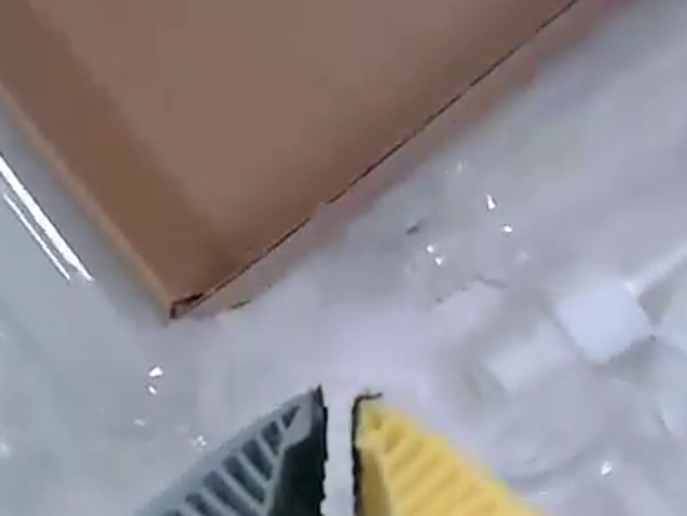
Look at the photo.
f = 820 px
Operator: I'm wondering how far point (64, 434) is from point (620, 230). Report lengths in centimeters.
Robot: 15.8 cm
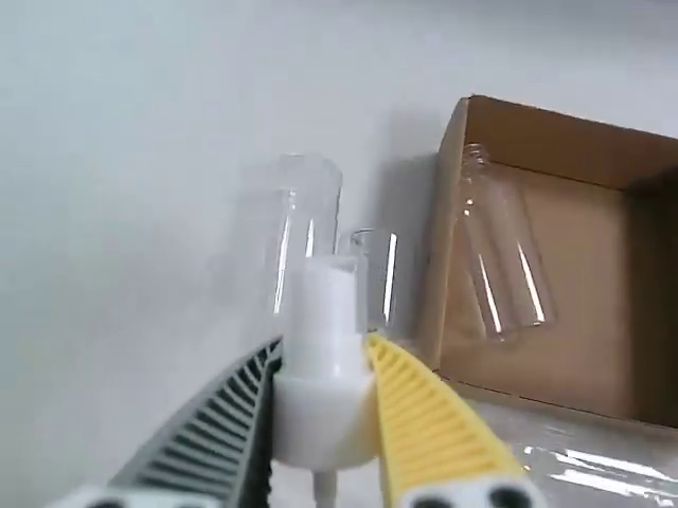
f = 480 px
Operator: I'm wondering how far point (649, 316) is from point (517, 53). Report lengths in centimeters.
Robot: 20.0 cm
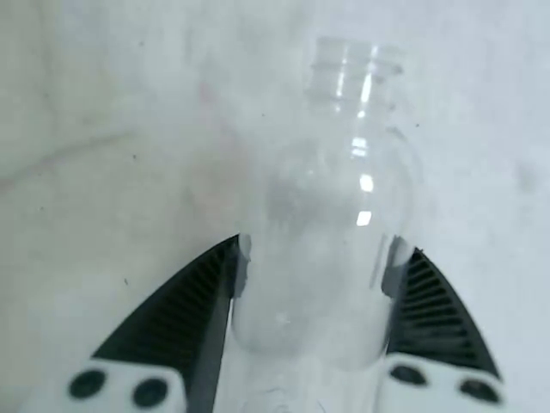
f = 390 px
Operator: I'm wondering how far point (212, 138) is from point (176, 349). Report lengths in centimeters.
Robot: 7.1 cm
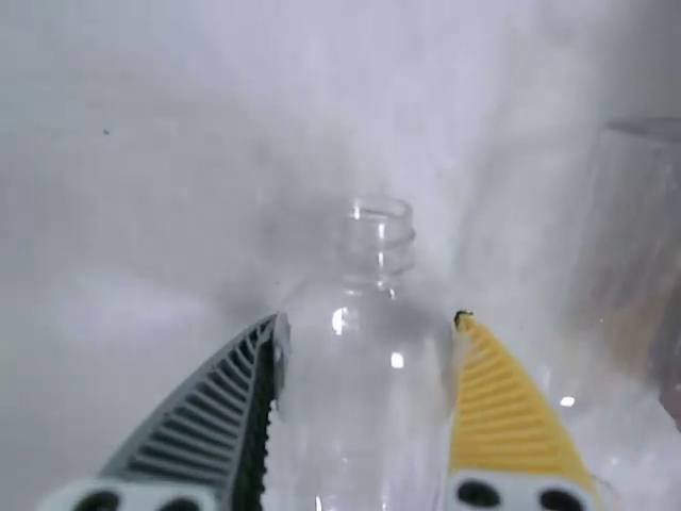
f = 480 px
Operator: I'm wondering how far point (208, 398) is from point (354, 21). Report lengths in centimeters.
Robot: 8.4 cm
